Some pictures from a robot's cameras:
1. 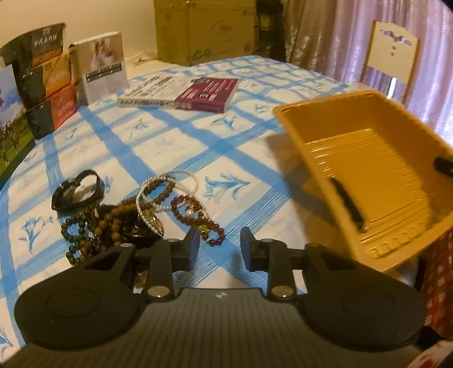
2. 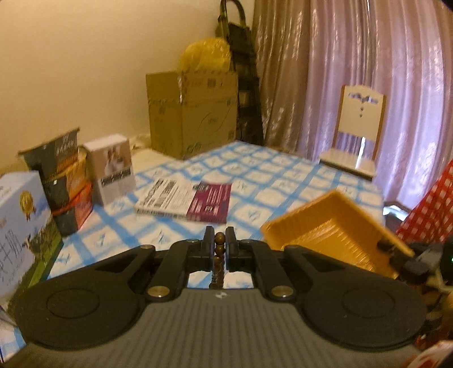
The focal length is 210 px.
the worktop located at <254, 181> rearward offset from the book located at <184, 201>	166 mm.
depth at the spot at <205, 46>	1160 mm.
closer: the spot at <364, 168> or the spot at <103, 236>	The spot at <103, 236>.
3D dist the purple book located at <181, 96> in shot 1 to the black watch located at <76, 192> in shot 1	285 mm.
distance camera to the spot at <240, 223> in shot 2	530 mm.
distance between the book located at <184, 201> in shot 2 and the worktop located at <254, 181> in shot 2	284 mm.
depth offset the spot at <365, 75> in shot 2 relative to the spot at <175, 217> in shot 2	626 mm.
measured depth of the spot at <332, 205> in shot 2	450 mm.
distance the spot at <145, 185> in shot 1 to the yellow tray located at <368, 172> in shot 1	291 mm.
